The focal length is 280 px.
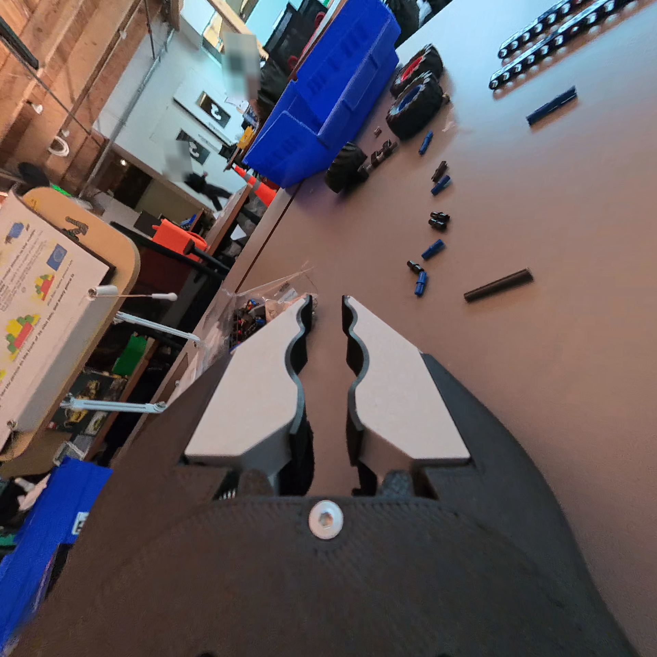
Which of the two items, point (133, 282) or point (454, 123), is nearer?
point (454, 123)

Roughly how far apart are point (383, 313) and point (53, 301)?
426 mm

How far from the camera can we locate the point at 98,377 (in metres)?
1.673

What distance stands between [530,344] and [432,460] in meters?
0.092

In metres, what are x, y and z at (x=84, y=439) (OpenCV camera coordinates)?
(-1.533, 0.700, 1.733)

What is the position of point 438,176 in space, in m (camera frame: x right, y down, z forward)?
(0.089, -0.122, 0.222)

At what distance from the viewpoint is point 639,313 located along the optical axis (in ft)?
0.331

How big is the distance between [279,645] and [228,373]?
2.45 inches

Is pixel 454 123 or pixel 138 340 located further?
pixel 138 340

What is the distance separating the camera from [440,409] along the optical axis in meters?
0.074

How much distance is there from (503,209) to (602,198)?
0.045 m

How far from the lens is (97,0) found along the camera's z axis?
4.370m

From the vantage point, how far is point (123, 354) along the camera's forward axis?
69.57 inches

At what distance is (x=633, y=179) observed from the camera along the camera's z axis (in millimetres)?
121

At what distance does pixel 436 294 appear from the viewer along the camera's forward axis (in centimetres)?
17.5

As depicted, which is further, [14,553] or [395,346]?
[14,553]

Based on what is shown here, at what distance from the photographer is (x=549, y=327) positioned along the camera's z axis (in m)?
0.120
